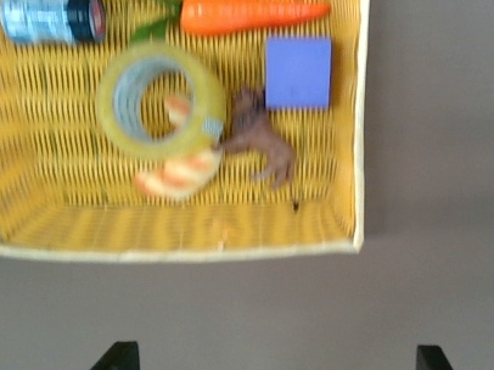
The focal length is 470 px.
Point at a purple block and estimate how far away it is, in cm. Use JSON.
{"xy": [298, 61], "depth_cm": 43.2}
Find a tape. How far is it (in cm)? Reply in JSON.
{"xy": [144, 61], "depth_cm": 44.3}
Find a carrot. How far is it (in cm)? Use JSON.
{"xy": [208, 12], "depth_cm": 44.1}
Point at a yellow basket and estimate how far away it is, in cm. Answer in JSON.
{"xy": [57, 194], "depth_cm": 53.0}
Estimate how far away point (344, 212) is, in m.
0.50
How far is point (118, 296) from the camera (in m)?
0.57
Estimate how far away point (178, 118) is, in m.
0.48
